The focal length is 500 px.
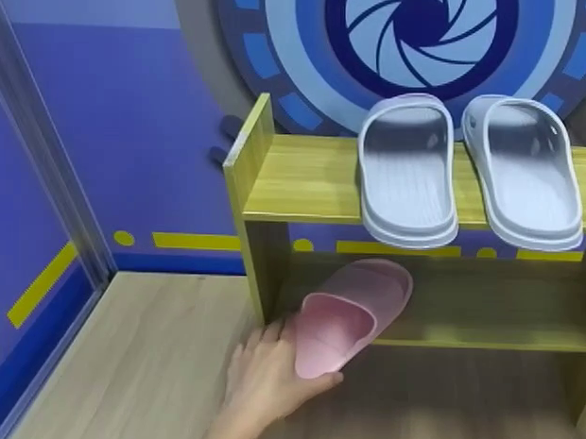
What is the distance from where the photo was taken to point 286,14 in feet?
2.166

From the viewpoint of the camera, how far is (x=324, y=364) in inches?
20.73

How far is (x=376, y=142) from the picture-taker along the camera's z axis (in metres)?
0.543

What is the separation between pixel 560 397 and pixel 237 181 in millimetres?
543

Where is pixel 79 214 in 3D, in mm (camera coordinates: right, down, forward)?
(-343, -7, 918)

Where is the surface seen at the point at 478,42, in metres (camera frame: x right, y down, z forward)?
(0.238, -0.232, 0.625)

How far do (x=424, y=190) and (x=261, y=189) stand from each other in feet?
0.525

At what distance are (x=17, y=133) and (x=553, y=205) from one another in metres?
0.742

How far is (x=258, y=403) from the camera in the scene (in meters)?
0.447

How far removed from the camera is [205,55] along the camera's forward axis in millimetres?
722

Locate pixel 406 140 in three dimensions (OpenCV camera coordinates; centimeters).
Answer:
(12.4, -8.8, 54.0)

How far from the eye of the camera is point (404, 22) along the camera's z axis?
0.635 m

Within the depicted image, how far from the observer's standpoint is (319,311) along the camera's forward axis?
581 millimetres

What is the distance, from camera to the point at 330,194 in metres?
0.491

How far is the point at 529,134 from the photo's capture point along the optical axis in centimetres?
53.6
